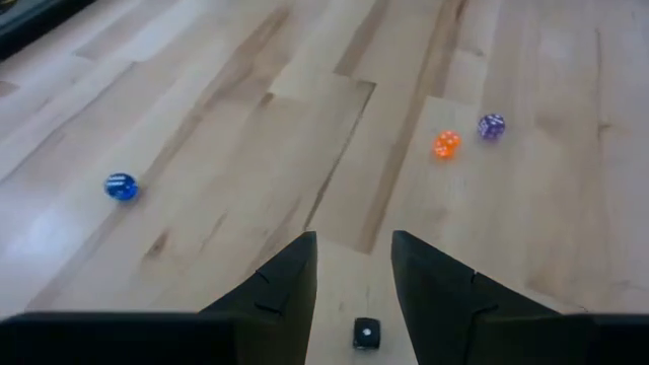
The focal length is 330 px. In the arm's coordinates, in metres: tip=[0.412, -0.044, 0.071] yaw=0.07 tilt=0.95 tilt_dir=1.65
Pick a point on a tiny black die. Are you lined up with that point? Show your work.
Tiny black die: pixel (366, 333)
Going straight down, the gripper lands at: (349, 309)
Gap right in the image ≈ 0.007 m
Gap up in the image ≈ -0.015 m
Image right, in the arm's axes = (cos(yaw), sin(yaw)) = (cos(0.07), sin(0.07)) = (0.998, 0.070)
Image up, in the arm's axes = (-sin(yaw), cos(yaw)) = (-0.070, 0.998)
Move = gap right · image right + gap up · image up = 0.007 · (0.998, 0.070) + (-0.015) · (-0.070, 0.998) = (0.008, -0.014) m
Target = tip + move = (0.412, -0.044) + (0.008, -0.014) = (0.420, -0.058) m
Distance to move = √(0.008² + (-0.014)²) = 0.016 m
Lined up (within 0.02 m)? 0.016 < 0.02, so yes
